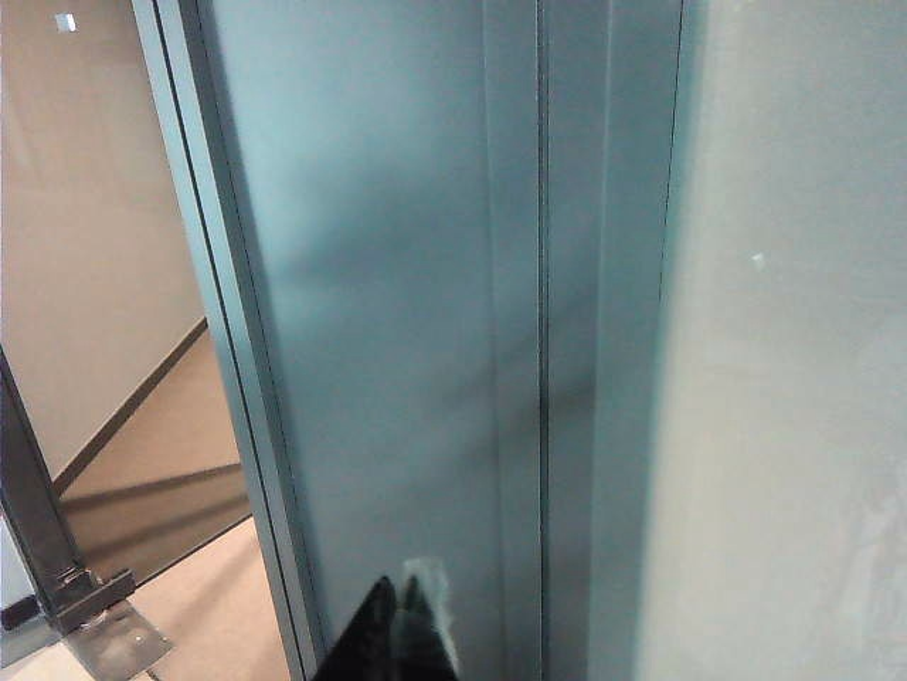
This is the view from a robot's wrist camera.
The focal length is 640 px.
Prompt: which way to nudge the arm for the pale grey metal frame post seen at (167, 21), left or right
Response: left

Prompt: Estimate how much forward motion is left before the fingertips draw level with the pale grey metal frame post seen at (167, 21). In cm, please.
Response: 34.5

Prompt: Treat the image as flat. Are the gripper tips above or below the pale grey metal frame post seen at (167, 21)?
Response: below

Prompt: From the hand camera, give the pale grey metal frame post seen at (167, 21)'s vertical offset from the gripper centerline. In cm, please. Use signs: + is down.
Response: -4.2

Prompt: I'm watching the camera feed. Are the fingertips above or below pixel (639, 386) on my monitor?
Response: below

